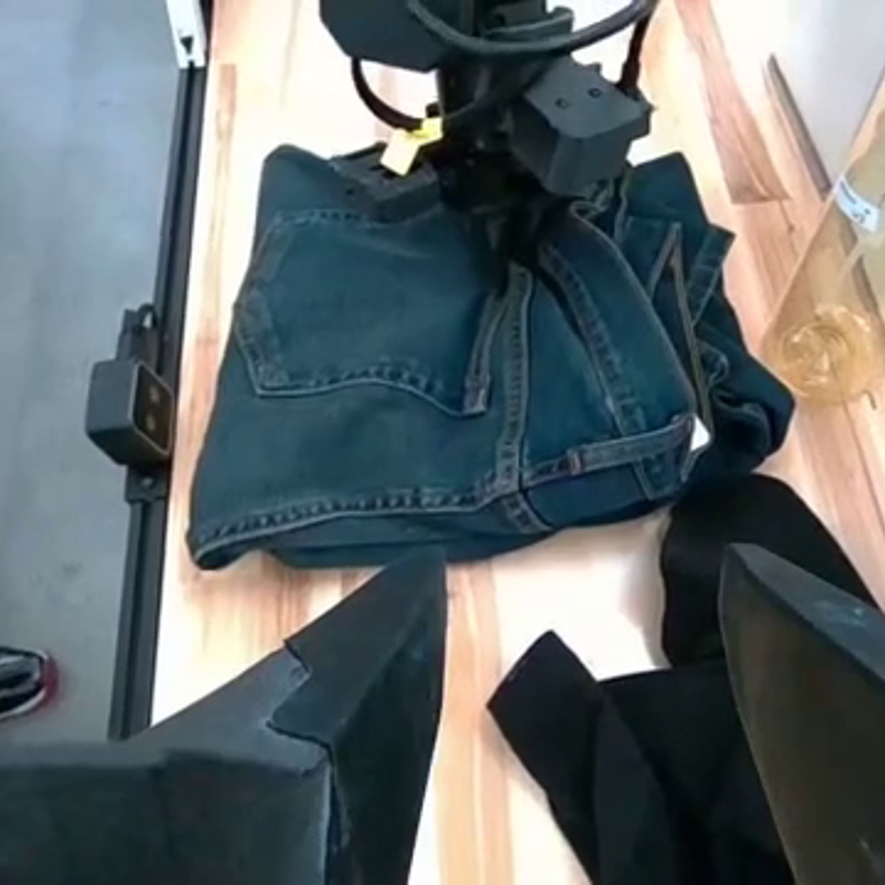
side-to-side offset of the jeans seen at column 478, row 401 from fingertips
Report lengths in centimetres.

Left: 2 centimetres.

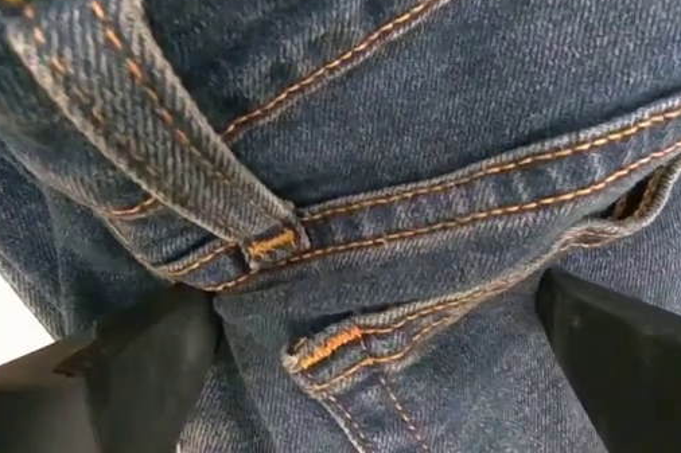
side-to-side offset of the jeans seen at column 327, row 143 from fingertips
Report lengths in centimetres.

Left: 1 centimetre.

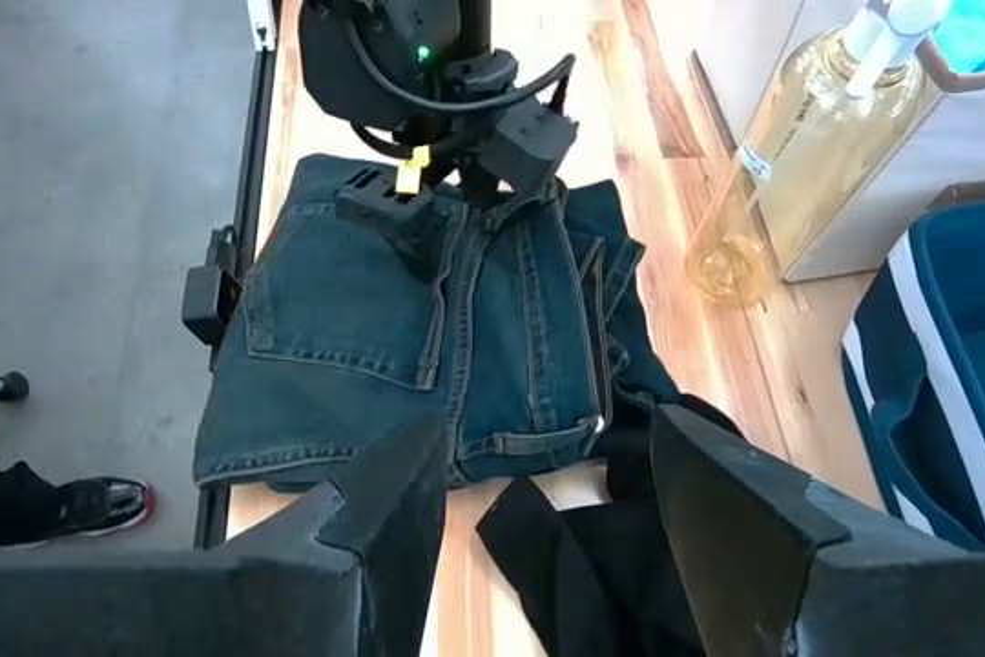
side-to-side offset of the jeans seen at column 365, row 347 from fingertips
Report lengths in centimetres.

Left: 10 centimetres.

